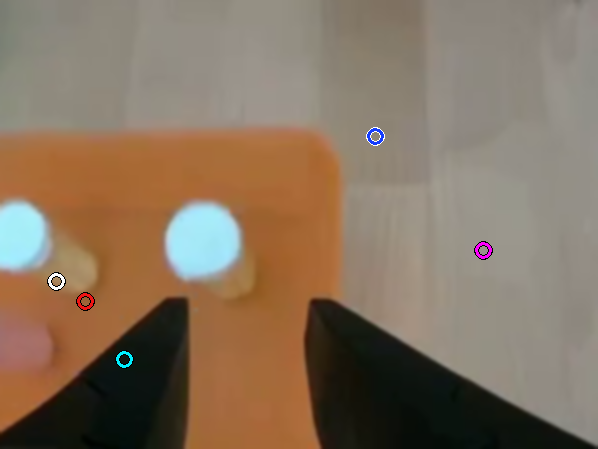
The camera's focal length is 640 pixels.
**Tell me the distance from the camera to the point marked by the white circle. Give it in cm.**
The camera sees the point marked by the white circle at a depth of 26 cm.

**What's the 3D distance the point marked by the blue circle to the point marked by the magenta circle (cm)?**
The distance from the point marked by the blue circle to the point marked by the magenta circle is 7 cm.

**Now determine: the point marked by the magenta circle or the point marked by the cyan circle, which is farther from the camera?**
In this photo, of the point marked by the magenta circle and the point marked by the cyan circle, the more distant one is the point marked by the magenta circle.

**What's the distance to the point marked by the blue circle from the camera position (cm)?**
The point marked by the blue circle sits 30 cm from the camera.

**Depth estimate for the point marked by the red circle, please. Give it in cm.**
The depth of the point marked by the red circle is 28 cm.

